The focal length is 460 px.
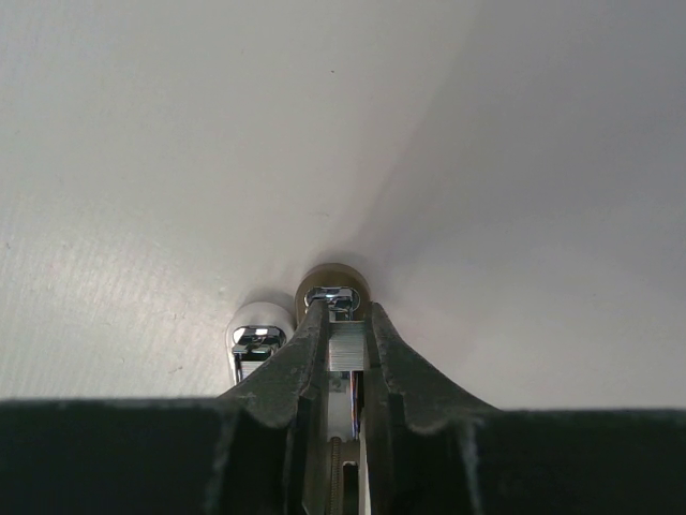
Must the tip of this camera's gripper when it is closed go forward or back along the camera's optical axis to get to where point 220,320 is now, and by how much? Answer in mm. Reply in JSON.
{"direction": "forward", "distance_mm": 30}

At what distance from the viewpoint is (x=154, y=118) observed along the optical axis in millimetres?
159

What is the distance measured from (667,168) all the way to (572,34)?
0.182ft

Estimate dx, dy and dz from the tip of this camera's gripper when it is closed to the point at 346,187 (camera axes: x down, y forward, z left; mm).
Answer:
(-42, 12, 0)

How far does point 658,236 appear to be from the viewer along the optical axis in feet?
0.52

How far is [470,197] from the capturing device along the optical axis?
159mm

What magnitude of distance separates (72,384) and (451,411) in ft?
0.60

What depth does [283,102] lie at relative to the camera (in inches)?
6.08

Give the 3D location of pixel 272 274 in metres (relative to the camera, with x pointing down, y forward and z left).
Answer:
(0.006, 0.172, 0.026)

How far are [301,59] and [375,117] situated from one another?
30mm

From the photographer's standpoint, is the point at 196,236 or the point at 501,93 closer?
the point at 501,93

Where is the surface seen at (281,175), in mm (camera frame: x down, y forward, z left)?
(-29, 162, 21)

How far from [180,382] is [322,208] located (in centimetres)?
9.4

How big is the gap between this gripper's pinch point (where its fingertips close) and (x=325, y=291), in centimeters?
1.8

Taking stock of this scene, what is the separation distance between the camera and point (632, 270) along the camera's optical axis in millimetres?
162

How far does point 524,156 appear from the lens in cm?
15.4

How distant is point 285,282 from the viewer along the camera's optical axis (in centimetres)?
17.3

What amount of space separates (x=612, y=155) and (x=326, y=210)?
9.9cm

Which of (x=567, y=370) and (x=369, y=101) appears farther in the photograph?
(x=567, y=370)

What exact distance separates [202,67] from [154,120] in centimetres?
2.5

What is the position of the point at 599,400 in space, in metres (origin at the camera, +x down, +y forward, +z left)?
(0.057, 0.178, -0.101)

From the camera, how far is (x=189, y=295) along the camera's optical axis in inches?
6.98

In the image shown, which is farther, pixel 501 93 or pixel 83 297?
pixel 83 297

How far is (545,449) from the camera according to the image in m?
0.03

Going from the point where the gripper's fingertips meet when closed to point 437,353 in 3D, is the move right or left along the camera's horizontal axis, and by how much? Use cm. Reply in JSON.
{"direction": "right", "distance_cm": 3.5}
